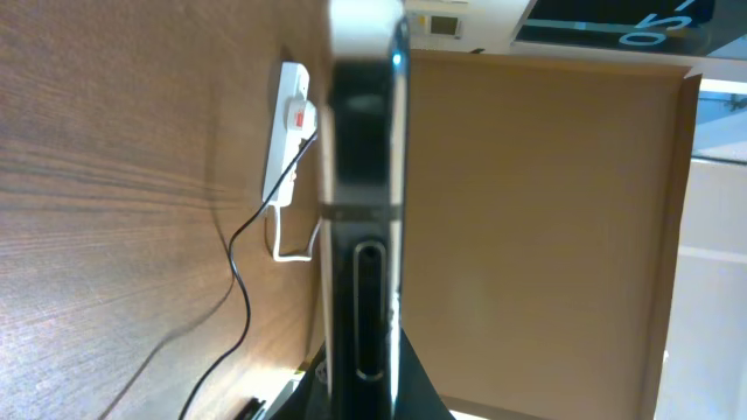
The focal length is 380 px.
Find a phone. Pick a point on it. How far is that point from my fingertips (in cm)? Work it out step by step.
Where the fingertips would meet: pixel (370, 345), depth ≈ 9.5 cm
Phone: pixel (364, 112), depth ≈ 5.3 cm
Forward = object depth − fingertip depth = 5.3 − 9.5 = -4.2 cm
Right of the fingertips ≈ 0.0 cm
Down from the fingertips ≈ -4.7 cm
Distance = √(forward² + right² + down²) = √((-4.2)² + 0.0² + (-4.7)²) = 6.3 cm
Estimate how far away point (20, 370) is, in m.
0.226
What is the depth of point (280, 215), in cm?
61.6
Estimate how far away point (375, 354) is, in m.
0.061
